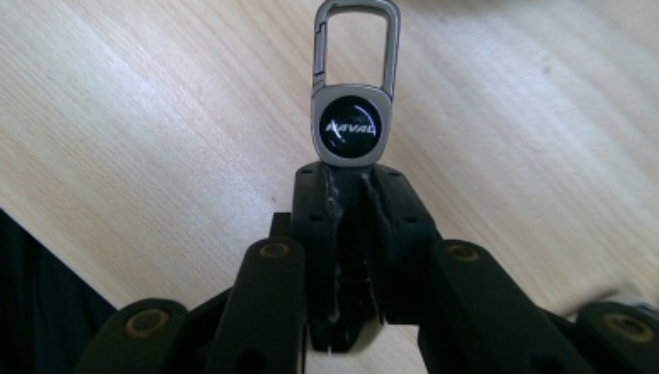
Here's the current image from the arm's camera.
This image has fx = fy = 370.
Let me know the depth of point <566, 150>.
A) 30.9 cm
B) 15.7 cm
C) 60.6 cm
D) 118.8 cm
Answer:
B
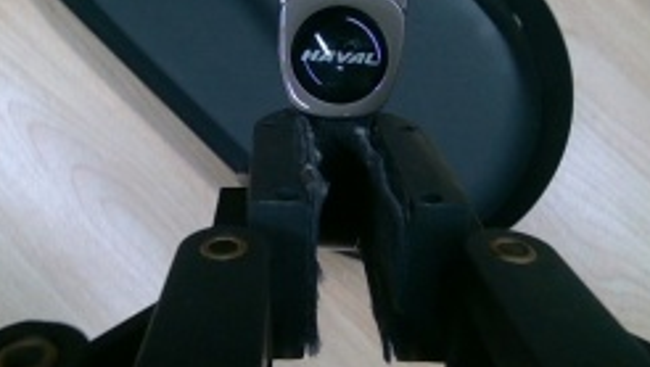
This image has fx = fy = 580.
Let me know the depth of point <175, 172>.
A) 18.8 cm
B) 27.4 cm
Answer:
B
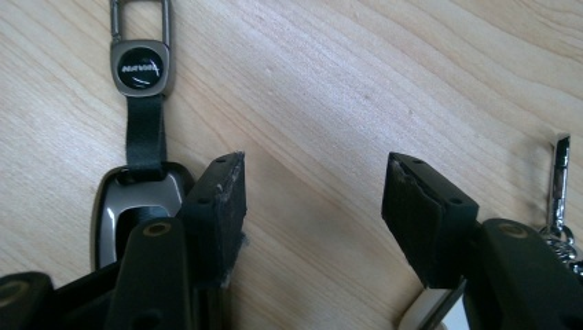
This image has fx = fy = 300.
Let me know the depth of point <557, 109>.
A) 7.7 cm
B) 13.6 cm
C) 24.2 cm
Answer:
B
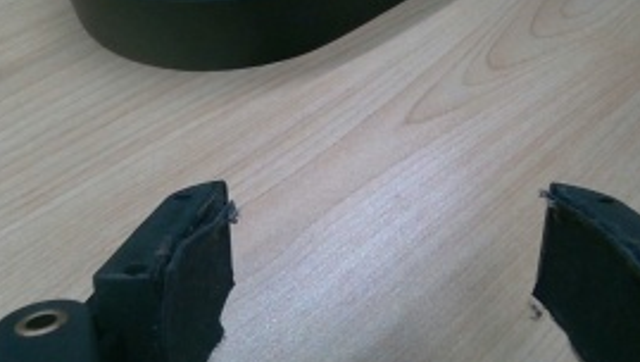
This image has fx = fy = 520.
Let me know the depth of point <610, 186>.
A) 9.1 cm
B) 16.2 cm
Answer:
B
